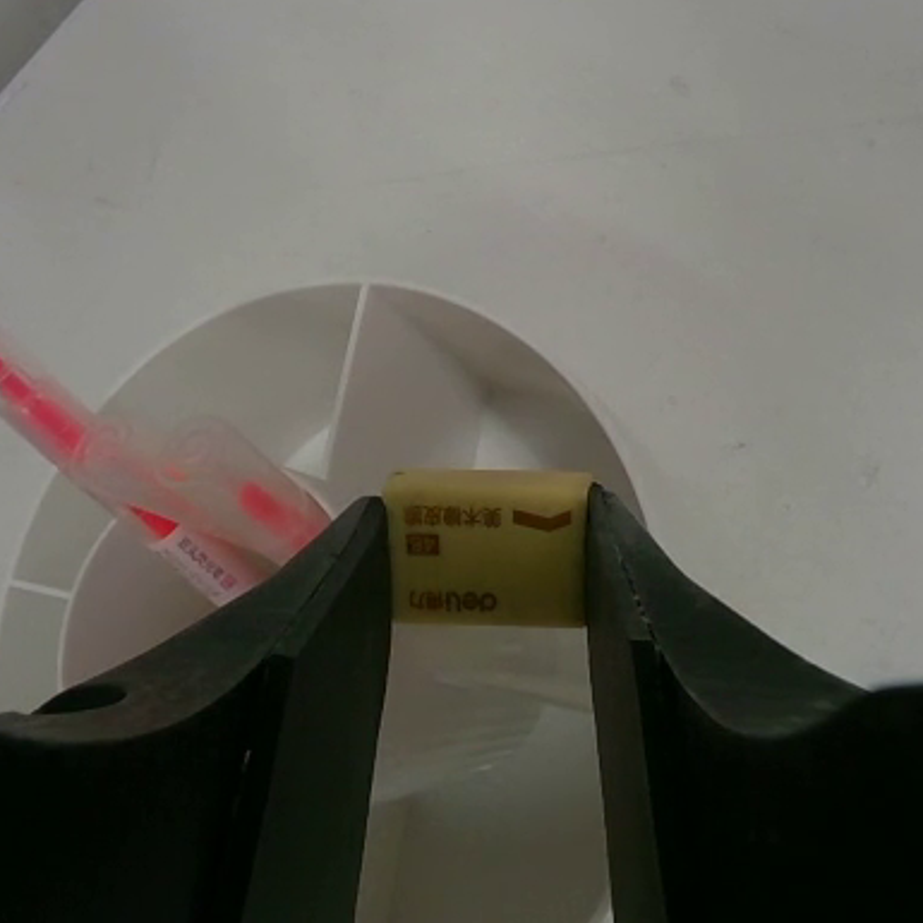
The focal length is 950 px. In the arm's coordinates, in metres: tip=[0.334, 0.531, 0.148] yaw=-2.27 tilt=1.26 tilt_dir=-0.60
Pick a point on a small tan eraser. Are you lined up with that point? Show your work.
Small tan eraser: pixel (485, 543)
Spot straight below the gripper: (491, 514)
Gap right in the image ≈ 0.002 m
Gap up in the image ≈ -0.006 m
Image right, in the arm's axes = (cos(yaw), sin(yaw)) = (cos(-2.27), sin(-2.27)) = (-0.644, -0.765)
Image up, in the arm's axes = (-sin(yaw), cos(yaw)) = (0.765, -0.644)
Move = gap right × image right + gap up × image up = 0.002 × (-0.644, -0.765) + (-0.006) × (0.765, -0.644) = (-0.006, 0.002) m
Target = tip + move = (0.334, 0.531) + (-0.006, 0.002) = (0.328, 0.533) m
Distance to move = √((-0.006)² + 0.002²) = 0.006 m
Lined up (within 0.02 m)? 0.006 < 0.02, so yes
